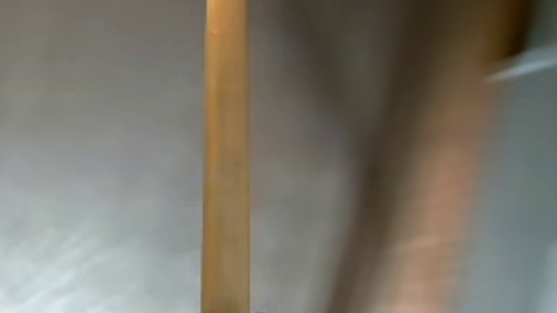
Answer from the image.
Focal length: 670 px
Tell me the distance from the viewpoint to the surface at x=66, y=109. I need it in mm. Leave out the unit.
190
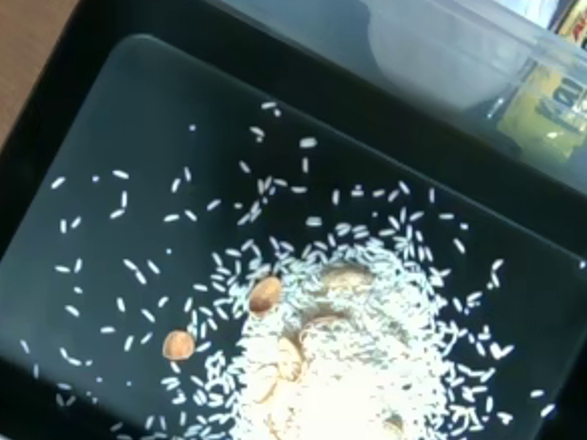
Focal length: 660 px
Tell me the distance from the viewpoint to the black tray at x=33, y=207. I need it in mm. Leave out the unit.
275
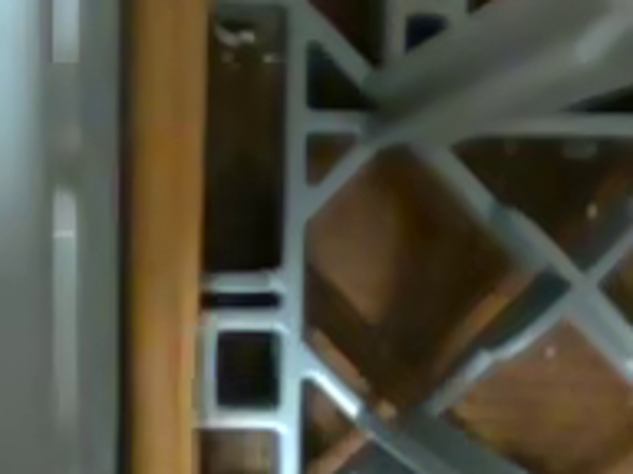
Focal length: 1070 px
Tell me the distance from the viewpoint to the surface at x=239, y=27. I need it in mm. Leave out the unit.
173
